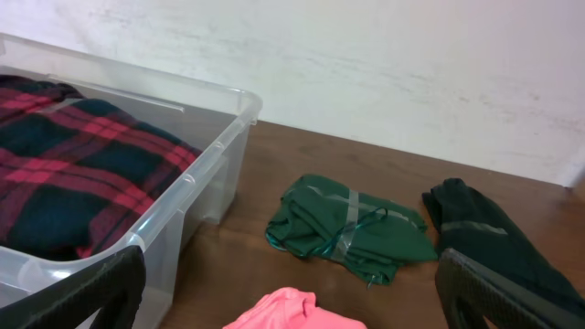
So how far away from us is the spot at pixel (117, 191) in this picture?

221 millimetres.

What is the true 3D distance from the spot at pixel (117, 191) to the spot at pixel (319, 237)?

192 millimetres.

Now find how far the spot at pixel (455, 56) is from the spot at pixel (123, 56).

634 millimetres.

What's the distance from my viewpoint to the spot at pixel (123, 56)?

592 millimetres.

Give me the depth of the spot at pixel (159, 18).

550 millimetres.

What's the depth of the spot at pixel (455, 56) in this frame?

525 millimetres.

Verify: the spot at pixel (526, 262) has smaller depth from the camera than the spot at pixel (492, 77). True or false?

True.

